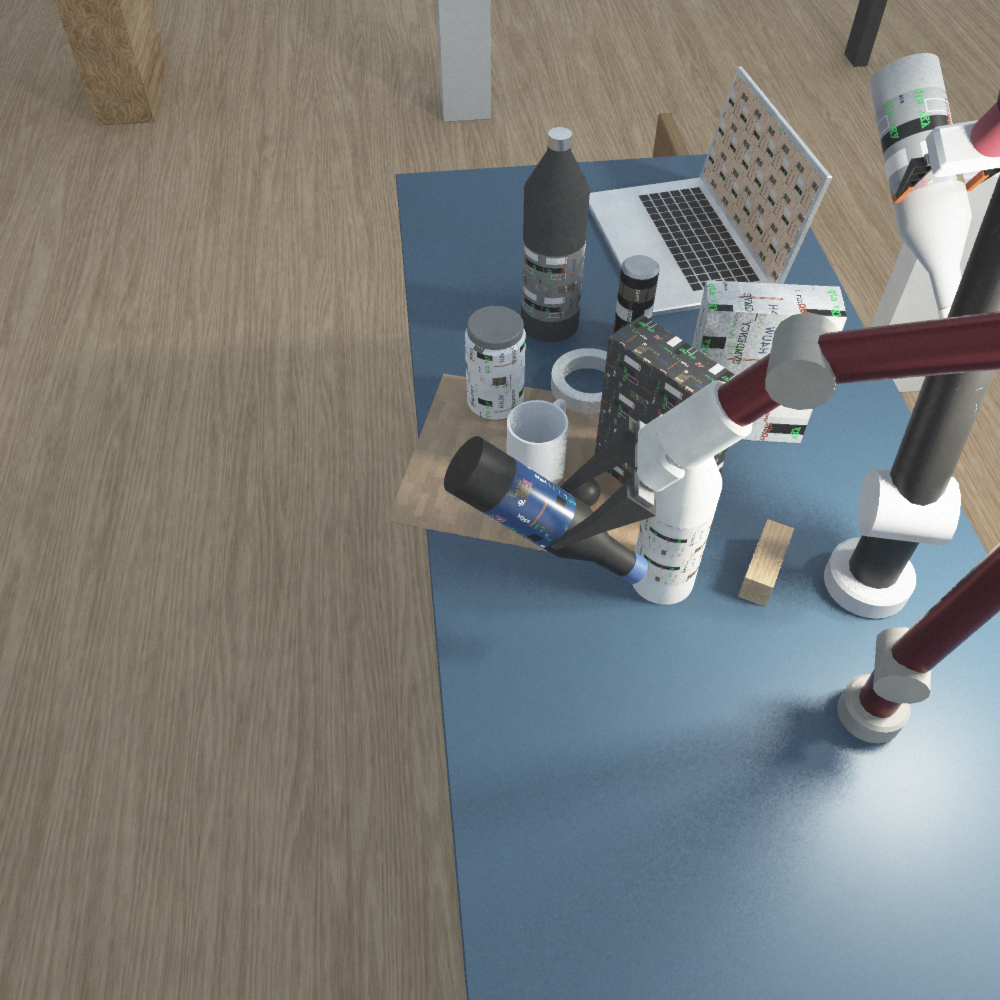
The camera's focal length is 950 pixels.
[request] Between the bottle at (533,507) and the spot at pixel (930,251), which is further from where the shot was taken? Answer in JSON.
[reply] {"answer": "spot at pixel (930,251)"}
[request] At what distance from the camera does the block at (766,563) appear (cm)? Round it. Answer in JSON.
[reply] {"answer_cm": 111}
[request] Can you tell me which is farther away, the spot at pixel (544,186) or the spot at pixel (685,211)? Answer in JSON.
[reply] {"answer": "spot at pixel (685,211)"}
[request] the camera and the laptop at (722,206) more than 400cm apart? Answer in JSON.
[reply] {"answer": false}
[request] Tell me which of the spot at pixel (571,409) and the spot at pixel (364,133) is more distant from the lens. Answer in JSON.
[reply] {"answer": "spot at pixel (364,133)"}
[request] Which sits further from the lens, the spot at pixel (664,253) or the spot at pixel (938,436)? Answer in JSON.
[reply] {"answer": "spot at pixel (664,253)"}
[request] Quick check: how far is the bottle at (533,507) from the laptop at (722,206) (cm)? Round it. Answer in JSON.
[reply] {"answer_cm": 94}
